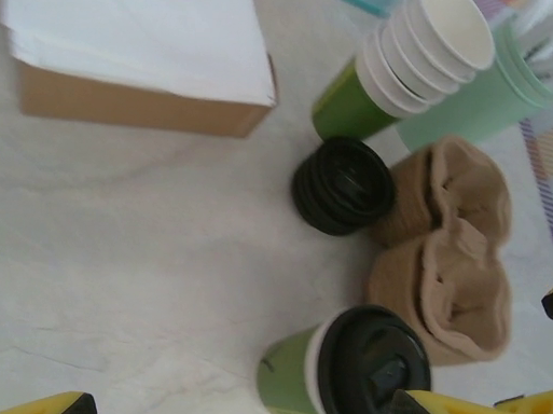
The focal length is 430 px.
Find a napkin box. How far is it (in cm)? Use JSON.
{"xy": [139, 53], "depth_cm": 32.0}
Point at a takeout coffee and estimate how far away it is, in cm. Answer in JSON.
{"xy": [303, 376], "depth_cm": 26.9}
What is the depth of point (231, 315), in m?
0.36
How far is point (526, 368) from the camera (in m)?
0.53
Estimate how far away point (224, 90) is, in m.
0.35
